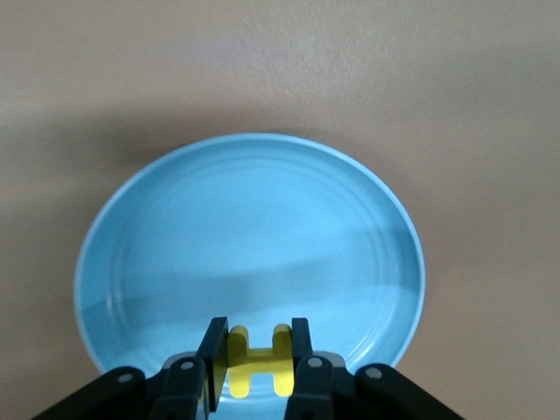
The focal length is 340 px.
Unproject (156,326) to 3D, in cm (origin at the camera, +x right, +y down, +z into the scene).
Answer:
(-7.8, 7.2, 20.9)

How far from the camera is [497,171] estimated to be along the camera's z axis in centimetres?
21.0

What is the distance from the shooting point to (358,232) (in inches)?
8.03

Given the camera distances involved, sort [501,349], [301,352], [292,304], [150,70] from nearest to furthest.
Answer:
[301,352] → [150,70] → [292,304] → [501,349]

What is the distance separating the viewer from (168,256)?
0.20m

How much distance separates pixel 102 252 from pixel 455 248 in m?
0.22

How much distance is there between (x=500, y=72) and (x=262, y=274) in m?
0.18

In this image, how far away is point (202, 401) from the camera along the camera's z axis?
0.10m

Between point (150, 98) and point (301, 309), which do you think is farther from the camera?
point (301, 309)

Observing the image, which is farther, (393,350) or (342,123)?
(393,350)

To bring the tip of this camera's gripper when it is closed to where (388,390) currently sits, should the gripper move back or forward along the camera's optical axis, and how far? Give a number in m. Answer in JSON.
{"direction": "back", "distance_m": 0.064}

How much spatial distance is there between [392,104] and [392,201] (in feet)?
0.18

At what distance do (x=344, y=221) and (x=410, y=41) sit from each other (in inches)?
4.15

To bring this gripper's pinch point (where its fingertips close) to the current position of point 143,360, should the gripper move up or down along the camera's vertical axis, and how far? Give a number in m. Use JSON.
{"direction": "down", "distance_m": 0.034}

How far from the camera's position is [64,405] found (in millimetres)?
96

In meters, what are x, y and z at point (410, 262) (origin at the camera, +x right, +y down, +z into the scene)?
(0.077, 0.031, 0.201)

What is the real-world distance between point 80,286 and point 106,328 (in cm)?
3.3

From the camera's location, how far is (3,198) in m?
0.18

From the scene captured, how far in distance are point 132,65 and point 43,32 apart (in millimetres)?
42

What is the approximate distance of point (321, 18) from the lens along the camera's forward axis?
0.17m

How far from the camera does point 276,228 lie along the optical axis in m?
0.20

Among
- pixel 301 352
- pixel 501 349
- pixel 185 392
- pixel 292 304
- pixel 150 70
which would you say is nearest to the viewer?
pixel 185 392

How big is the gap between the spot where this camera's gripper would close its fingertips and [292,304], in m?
0.06

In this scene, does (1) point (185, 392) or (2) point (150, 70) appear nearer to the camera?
(1) point (185, 392)

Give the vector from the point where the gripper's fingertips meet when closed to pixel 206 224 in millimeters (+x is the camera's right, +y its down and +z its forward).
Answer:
(-32, -52, 31)

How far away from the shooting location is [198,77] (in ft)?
0.58

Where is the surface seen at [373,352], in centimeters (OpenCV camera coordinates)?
(6.1, 9.3, 22.4)
